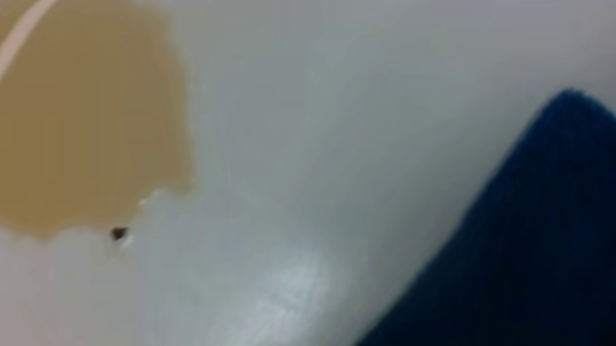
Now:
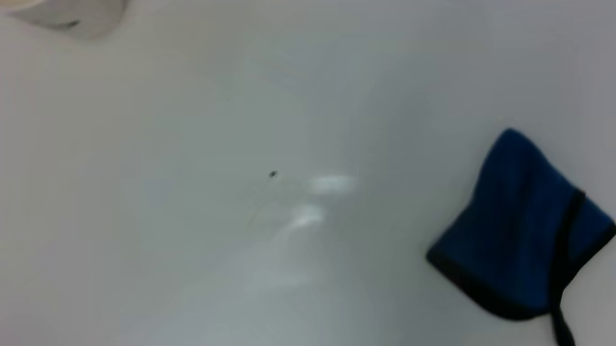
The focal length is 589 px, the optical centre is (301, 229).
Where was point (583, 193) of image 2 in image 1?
out of view
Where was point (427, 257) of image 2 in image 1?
out of view
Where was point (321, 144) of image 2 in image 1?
[281, 155]
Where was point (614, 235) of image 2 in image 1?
out of view
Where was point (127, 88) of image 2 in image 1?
out of view
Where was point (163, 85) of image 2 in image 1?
out of view
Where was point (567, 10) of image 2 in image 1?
out of view
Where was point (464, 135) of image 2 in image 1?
out of view
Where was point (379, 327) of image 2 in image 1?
out of view
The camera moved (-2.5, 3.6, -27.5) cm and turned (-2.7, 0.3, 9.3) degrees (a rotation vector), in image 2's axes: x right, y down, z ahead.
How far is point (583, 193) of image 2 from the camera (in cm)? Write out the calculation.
Match in image 1: out of view, so can't triangulate
Estimated depth ≈ 43.4 cm
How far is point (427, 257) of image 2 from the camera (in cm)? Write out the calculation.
Match in image 1: out of view, so can't triangulate
Estimated depth ≈ 43.9 cm
